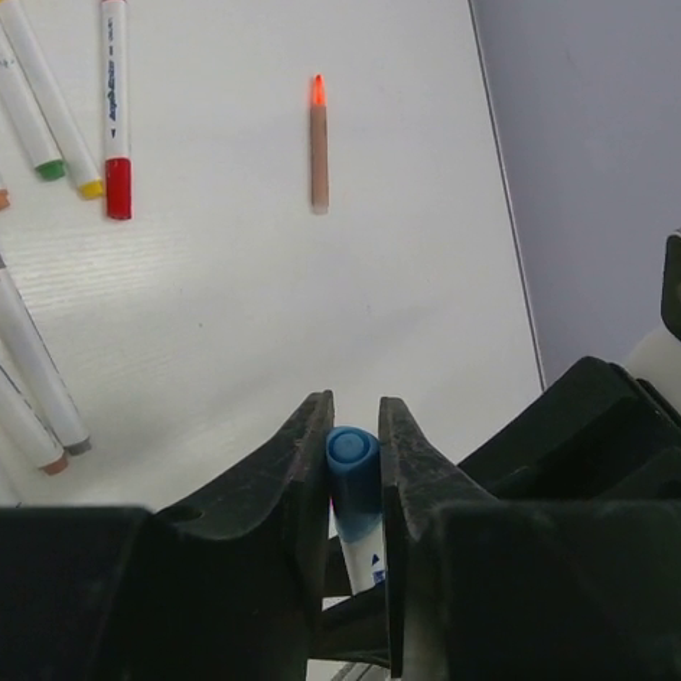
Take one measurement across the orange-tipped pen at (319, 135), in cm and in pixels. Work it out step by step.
Actual size ≈ 10.4 cm
Endpoints: (319, 75), (319, 212)
Size in pixels = 212 − 75 = 137 px
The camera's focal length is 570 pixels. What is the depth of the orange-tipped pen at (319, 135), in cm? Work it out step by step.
Depth = focal length × actual size / size in pixels = 570 × 10.4 / 137 = 43.3 cm
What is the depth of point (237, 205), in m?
0.354
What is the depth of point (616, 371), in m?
0.176
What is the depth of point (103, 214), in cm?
28.8
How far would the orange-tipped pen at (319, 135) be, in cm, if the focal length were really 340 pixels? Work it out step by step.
Depth = focal length × actual size / size in pixels = 340 × 10.4 / 137 = 25.8 cm
